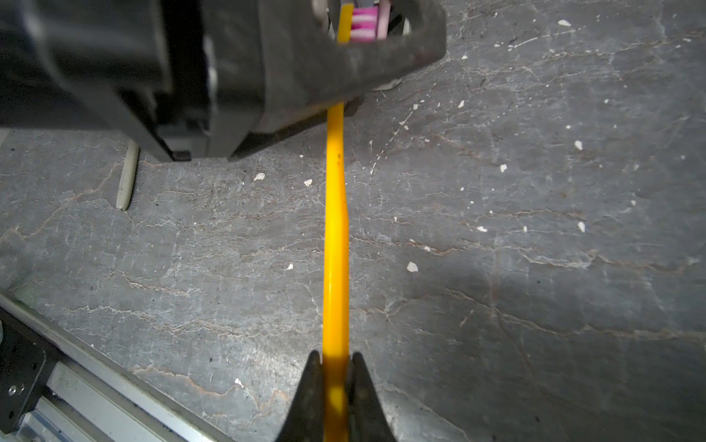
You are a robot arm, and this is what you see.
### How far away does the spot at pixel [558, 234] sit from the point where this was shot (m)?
Roughly 0.165 m

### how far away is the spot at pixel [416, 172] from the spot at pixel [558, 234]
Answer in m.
Roughly 0.102 m

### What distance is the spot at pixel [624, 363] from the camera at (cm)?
Roughly 14.1 cm

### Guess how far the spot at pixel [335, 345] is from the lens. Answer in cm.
Roughly 7.8 cm

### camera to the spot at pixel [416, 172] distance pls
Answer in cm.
Roughly 20.2 cm

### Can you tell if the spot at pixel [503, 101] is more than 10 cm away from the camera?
Yes

